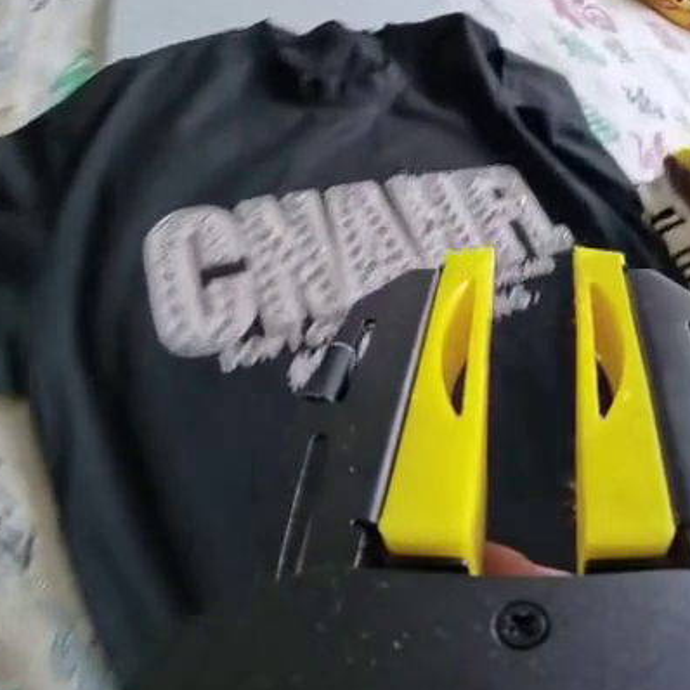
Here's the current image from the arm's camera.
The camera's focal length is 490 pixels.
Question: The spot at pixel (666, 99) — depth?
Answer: Roughly 68.6 cm from the viewpoint.

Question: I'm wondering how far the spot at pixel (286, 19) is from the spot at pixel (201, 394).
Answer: roughly 45.4 cm

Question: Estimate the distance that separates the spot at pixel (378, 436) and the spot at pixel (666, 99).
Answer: I get 95.7 cm.

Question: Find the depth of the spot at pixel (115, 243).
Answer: 37.3 cm or so.

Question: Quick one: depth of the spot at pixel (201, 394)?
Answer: 34.3 cm or so.

